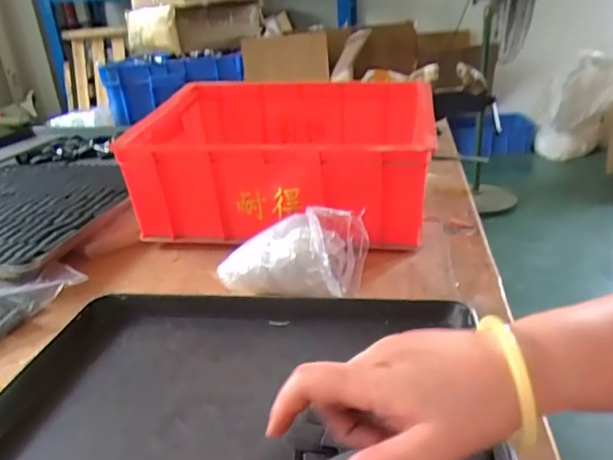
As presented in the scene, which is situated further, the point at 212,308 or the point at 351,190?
the point at 351,190

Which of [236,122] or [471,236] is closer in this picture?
[471,236]

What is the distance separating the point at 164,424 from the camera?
1.324 ft

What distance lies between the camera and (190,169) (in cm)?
63.2

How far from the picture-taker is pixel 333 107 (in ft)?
2.79

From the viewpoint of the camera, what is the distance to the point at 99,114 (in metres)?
1.45

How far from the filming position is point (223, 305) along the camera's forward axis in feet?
1.75

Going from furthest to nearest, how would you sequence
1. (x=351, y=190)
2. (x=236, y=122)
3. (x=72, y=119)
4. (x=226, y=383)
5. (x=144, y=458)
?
(x=72, y=119) > (x=236, y=122) > (x=351, y=190) > (x=226, y=383) > (x=144, y=458)

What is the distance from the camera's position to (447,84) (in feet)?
4.00

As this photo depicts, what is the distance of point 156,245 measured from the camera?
2.303 feet

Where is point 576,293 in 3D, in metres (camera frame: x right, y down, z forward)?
(1.056, 0.248, 2.009)

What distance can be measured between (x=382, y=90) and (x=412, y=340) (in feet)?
2.10

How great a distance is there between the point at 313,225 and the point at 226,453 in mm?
225

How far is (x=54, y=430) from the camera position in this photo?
0.41m

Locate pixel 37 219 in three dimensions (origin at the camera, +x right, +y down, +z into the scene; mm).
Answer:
(-386, -15, 737)

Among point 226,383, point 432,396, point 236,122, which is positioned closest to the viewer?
point 432,396

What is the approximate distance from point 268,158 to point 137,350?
0.851 feet

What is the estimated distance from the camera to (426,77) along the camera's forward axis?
3.811 feet

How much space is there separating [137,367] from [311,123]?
0.53 meters

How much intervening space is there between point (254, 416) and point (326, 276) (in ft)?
0.51

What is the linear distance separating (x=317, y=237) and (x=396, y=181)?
0.533 feet

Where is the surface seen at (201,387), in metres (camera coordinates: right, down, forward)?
(-0.089, 0.134, 0.438)

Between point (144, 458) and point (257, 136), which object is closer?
point (144, 458)
